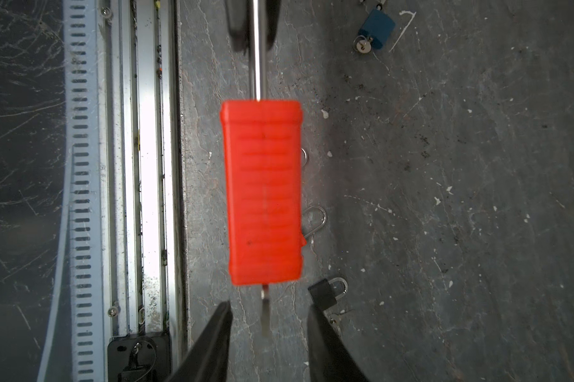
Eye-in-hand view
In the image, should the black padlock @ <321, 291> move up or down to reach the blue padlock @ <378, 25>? Up.
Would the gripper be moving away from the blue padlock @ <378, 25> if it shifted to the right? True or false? False.
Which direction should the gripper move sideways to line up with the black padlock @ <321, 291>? Right.
